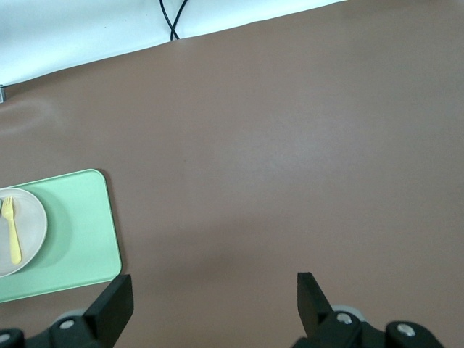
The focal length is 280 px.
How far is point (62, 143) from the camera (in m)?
0.676
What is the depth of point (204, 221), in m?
0.649
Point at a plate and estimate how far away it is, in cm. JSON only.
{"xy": [29, 225], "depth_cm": 66.7}
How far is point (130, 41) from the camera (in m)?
0.669
